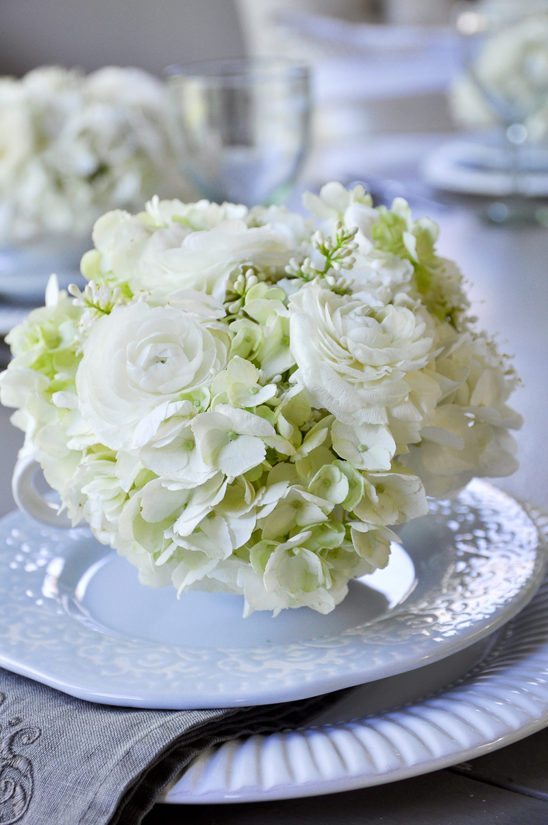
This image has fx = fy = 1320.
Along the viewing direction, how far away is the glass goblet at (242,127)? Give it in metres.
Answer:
0.855
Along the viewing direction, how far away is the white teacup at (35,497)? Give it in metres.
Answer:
0.491
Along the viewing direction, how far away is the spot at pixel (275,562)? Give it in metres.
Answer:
0.412
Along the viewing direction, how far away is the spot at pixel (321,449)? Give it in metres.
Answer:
0.419
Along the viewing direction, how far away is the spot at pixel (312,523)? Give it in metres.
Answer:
0.414
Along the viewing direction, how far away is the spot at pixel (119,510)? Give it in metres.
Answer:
0.428
